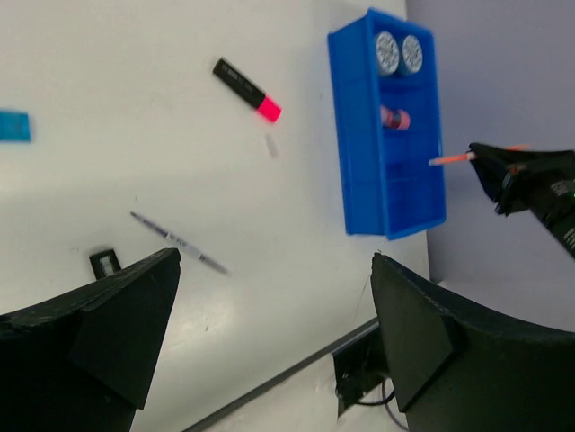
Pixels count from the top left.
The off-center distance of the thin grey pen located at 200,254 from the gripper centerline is 0.101 m left.
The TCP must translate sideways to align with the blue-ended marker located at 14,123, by 0.230 m left.
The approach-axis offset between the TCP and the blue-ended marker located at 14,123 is 0.170 m.
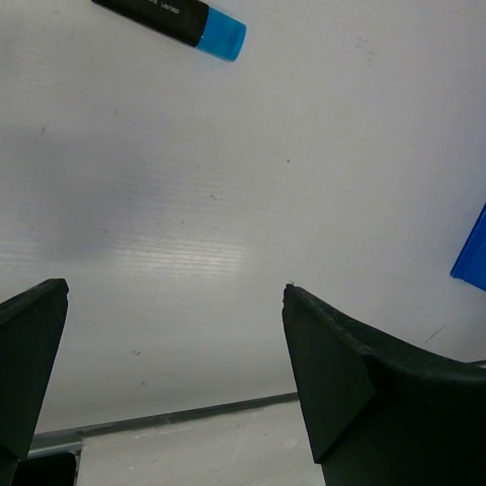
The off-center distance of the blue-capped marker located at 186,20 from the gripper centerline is 0.003 m right.
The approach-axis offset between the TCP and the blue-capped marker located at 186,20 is 0.194 m.
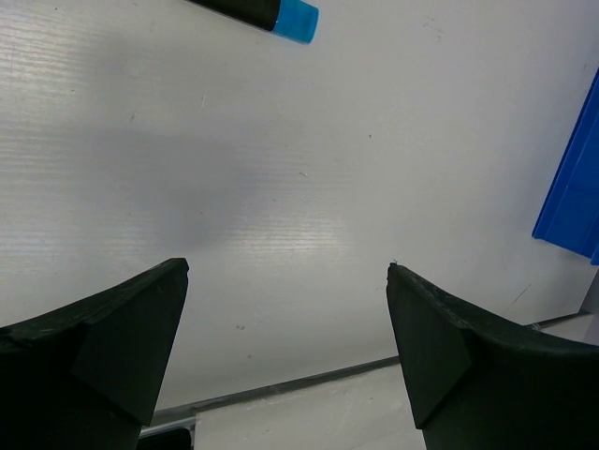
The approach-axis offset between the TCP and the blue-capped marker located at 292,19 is 0.202 m.
